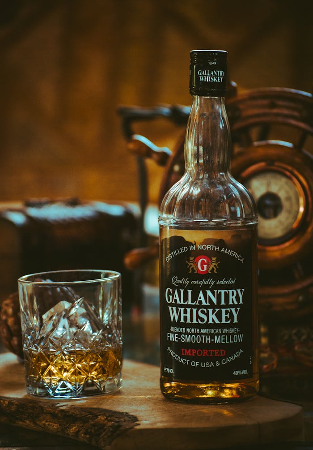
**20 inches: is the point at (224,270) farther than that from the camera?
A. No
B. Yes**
B

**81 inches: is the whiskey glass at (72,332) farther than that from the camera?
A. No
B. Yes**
A

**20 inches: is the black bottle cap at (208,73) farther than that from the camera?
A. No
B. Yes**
B

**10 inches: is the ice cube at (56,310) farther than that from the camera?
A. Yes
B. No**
A

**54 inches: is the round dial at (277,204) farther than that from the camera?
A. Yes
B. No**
B

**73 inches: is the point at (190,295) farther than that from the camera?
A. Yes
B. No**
B

